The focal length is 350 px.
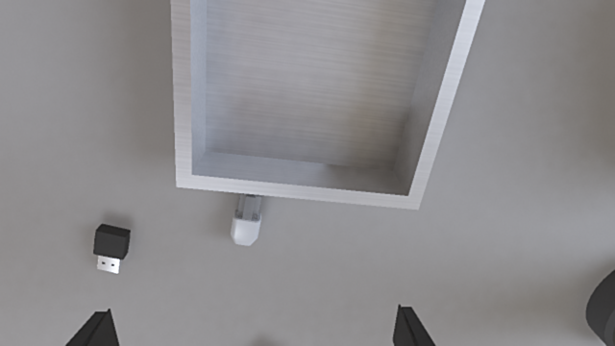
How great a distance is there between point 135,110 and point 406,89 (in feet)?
0.445

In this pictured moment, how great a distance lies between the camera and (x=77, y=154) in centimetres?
18.3

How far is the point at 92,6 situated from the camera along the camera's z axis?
0.154 m

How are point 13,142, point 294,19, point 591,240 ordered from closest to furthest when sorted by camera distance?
point 294,19 → point 13,142 → point 591,240

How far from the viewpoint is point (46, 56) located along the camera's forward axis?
16.2 centimetres

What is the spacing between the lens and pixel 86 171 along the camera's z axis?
18.8cm

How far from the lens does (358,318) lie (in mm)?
246

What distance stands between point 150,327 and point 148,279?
4.3 cm

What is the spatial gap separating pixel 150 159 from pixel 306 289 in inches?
4.99

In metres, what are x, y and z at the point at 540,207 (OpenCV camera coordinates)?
(0.141, 0.021, 0.211)

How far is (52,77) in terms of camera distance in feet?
0.545

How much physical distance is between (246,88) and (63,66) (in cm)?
8.5

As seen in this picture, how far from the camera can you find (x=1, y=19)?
0.154 meters

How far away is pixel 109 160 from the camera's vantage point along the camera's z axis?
7.31 inches

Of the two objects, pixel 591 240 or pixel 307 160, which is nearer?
pixel 307 160

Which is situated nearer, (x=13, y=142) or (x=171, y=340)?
(x=13, y=142)

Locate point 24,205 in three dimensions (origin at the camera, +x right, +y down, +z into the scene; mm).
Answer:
(-157, 18, 195)
